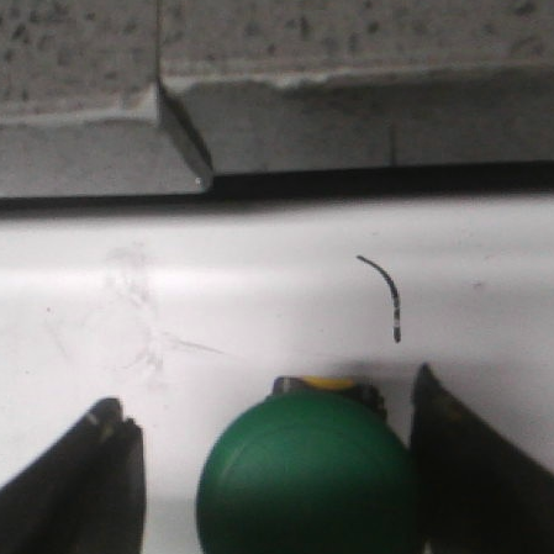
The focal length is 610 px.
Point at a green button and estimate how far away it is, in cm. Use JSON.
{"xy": [309, 484], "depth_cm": 9.8}
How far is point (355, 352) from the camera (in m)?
0.18
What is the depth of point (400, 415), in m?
0.17
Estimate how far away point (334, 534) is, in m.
0.10
